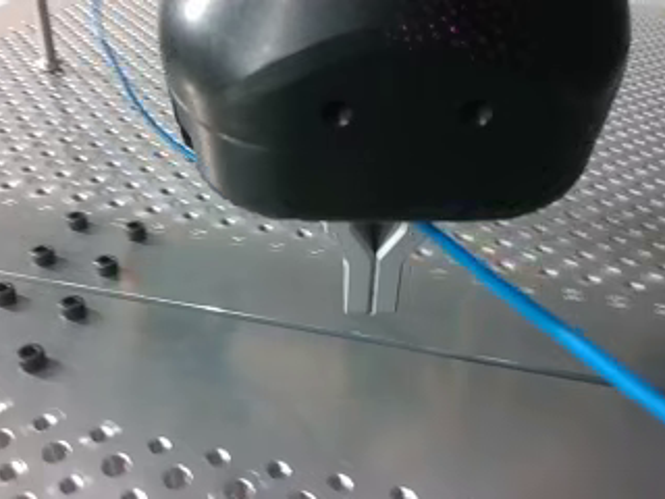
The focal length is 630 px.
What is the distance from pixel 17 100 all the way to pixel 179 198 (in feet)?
0.57

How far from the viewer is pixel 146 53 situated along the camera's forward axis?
529 millimetres

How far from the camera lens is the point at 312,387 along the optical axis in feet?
0.76

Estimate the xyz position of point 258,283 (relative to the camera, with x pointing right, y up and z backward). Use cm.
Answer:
(-3.3, -1.5, -28.1)

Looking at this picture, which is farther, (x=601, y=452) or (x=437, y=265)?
(x=437, y=265)

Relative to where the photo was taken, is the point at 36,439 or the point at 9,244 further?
the point at 9,244

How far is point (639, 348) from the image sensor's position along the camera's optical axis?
0.27 meters

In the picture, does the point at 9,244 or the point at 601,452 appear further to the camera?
the point at 9,244

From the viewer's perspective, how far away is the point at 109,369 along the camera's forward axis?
0.761ft

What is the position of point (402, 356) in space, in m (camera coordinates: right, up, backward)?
(0.028, -0.043, -0.250)

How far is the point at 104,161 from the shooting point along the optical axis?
0.37 m

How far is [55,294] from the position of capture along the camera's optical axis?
265 millimetres

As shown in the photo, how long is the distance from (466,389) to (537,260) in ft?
0.34

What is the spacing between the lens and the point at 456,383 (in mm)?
239

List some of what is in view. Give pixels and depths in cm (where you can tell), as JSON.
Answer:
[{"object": "blue cable", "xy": [551, 321]}, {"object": "upright post", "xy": [42, 36], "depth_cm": 46.5}]

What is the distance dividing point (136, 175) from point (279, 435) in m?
0.20

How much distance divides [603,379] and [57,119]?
35.2 centimetres

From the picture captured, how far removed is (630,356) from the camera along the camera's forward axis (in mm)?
260
